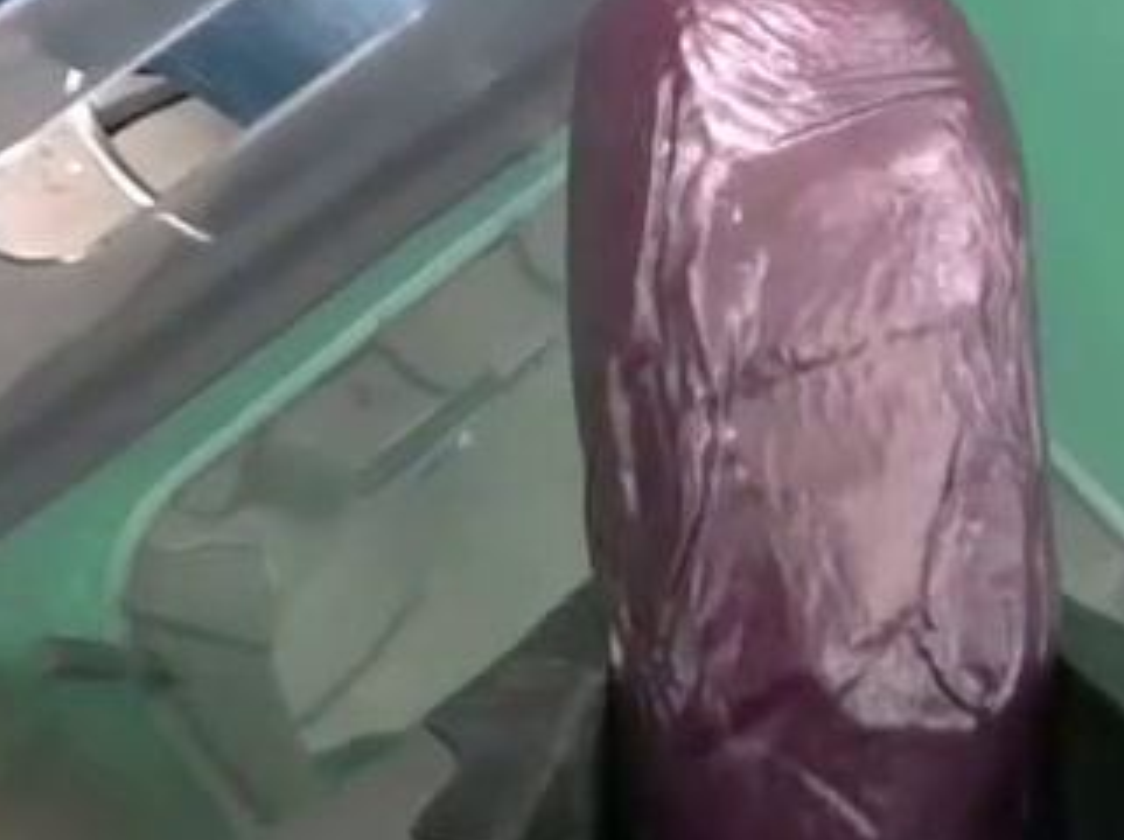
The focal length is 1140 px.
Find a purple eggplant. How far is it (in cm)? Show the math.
Position in the image: (814, 442)
Edges: (589, 514), (1046, 474)
Apparent span = √((1046 - 589)² + (514 - 474)²) = 459 px
Physical span ≈ 3.4 cm
Distance from the camera = focal length · physical span / apparent span = 1140 · 3.4 / 459 = 8.4 cm
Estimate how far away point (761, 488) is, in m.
0.079
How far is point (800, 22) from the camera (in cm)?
8.4
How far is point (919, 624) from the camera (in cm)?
7.8
